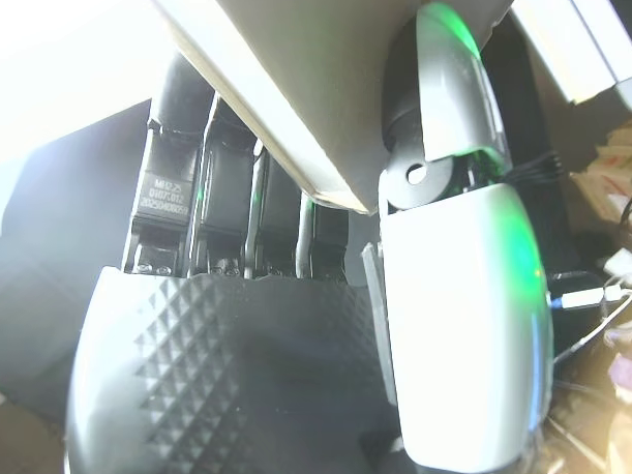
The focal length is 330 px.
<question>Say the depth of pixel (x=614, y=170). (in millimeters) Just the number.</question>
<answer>803</answer>
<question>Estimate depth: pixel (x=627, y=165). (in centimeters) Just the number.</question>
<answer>78.2</answer>
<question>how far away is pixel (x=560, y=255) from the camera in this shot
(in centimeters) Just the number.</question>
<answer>93.6</answer>
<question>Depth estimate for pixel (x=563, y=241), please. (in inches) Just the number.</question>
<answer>36.5</answer>
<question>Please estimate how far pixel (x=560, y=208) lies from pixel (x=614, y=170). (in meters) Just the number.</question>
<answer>0.158</answer>
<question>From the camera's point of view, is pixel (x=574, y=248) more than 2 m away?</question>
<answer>No</answer>
